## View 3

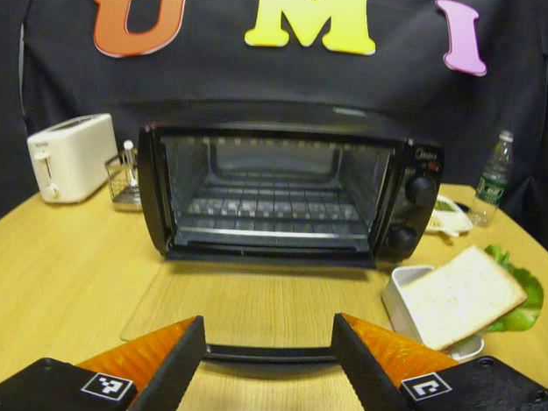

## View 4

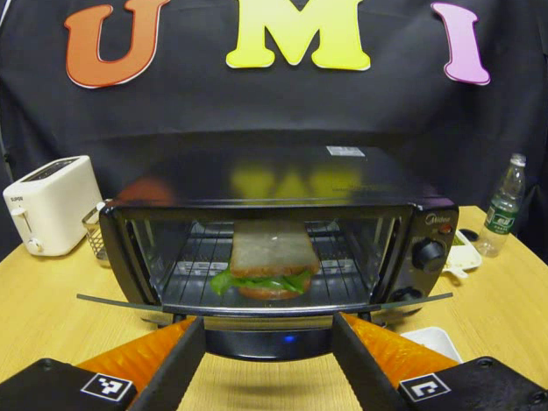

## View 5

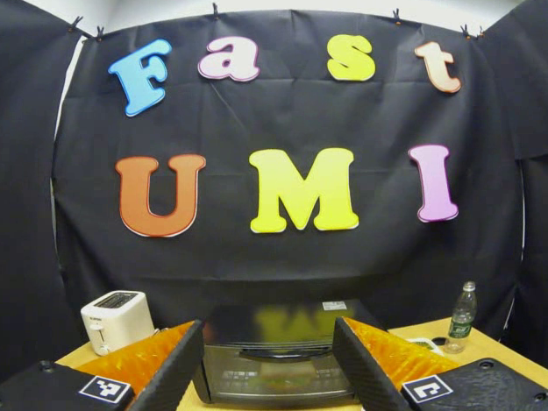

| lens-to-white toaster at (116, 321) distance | 488 mm |
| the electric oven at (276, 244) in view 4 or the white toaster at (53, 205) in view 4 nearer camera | The electric oven |
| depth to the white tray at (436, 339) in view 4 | 227 mm |
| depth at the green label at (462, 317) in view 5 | 464 mm |
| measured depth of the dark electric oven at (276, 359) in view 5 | 353 mm |
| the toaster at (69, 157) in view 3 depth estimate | 379 mm |
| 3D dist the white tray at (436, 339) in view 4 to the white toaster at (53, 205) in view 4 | 576 mm |
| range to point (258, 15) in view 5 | 825 mm |
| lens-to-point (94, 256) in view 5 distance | 781 mm |
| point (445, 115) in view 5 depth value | 814 mm |
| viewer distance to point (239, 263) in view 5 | 799 mm |
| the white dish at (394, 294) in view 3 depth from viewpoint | 251 mm |
